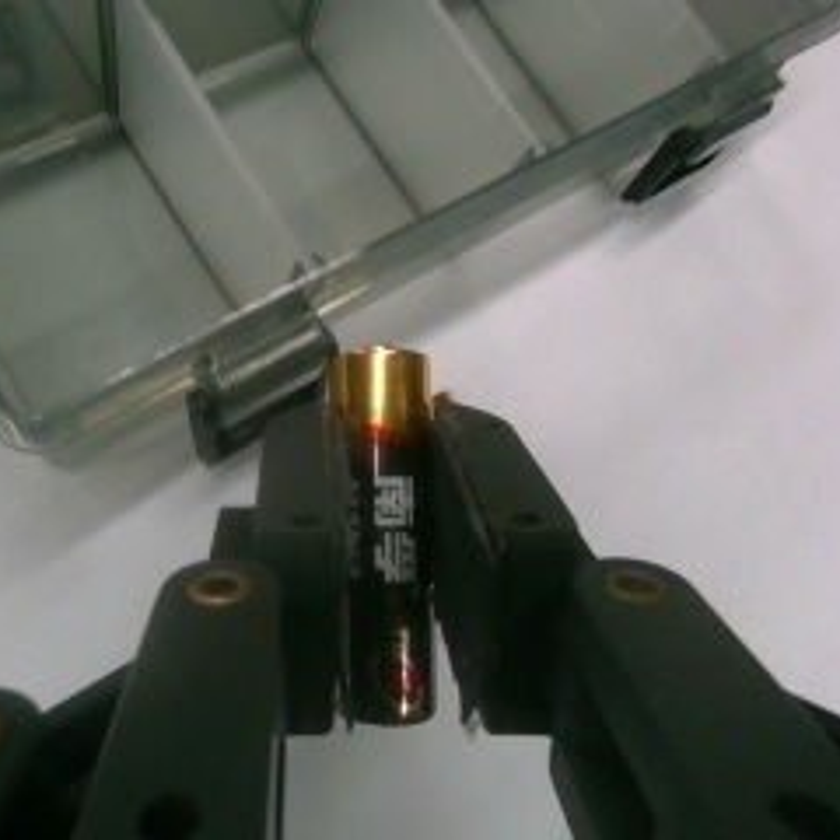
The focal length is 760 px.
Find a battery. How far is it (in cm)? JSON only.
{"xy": [376, 390], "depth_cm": 9.3}
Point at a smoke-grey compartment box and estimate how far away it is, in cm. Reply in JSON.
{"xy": [155, 169], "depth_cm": 15.4}
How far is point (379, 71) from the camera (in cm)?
15.6
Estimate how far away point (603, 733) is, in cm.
6.6
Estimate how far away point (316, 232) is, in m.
0.164
